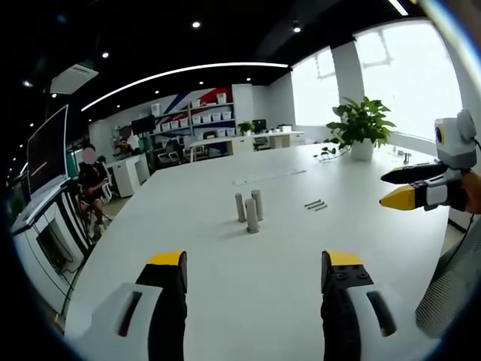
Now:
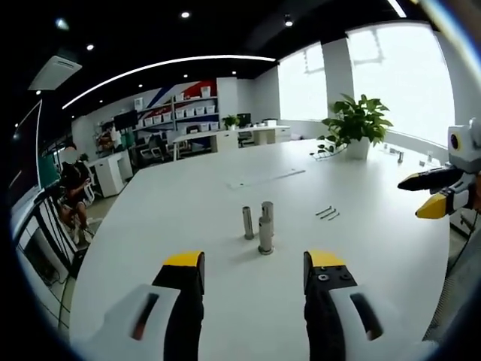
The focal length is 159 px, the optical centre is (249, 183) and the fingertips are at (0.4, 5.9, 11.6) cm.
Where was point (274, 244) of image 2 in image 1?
[261, 225]
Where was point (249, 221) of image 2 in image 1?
[241, 207]
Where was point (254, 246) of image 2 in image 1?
[243, 227]
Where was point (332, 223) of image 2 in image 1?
[319, 213]
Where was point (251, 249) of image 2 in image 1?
[240, 229]
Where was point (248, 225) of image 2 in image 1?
[241, 210]
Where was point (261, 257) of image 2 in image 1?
[248, 235]
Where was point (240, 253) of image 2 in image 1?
[230, 232]
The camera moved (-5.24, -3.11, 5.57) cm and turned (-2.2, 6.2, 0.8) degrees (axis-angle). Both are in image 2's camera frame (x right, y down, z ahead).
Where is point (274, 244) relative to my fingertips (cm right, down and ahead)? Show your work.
Match in image 1: (261, 225)
Lens distortion: small
Without the rotation = (261, 225) rotated by (2.2, -6.2, -0.8) degrees = (244, 218)
Disparity in x = 244 - 274 = -30 px
Pixels from centre = 244 - 249 = -5 px
Depth = (focal length * move right - pixels from centre * move ahead) / disparity = (159 * (-5.24) - (-5) * 5.57) / (-30) = (-833.16 - (-27.85)) / (-30) = -805.31 / (-30) = 26.8 cm
Right of the camera ≈ 4.4 cm
Down from the camera ≈ 10.9 cm
From the fingertips = (right, down, depth) - fingertips = (4.4, 10.9, 26.8) - (0.4, 5.9, 11.6) = (4.0, 5.0, 15.2) cm
Would closing now pinch that exact spot? no
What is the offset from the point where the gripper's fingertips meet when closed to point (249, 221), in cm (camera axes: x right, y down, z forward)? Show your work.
Match in image 1: (241, 207)
Lens distortion: small
Without the rotation = (241, 207) rotated by (2.2, -6.2, -0.8) degrees = (224, 201)
Disparity in x = 224 - 249 = -25 px
Pixels from centre = 224 - 249 = -25 px
Depth = (focal length * move right - pixels from centre * move ahead) / disparity = (159 * (-5.24) - (-25) * 5.57) / (-25) = (-833.16 - (-139.25)) / (-25) = -693.91 / (-25) = 27.8 cm
Right of the camera ≈ -0.1 cm
Down from the camera ≈ 6.8 cm
From the fingertips = (right, down, depth) - fingertips = (-0.1, 6.8, 27.8) - (0.4, 5.9, 11.6) = (-0.5, 0.9, 16.2) cm
Would closing now pinch that exact spot? no
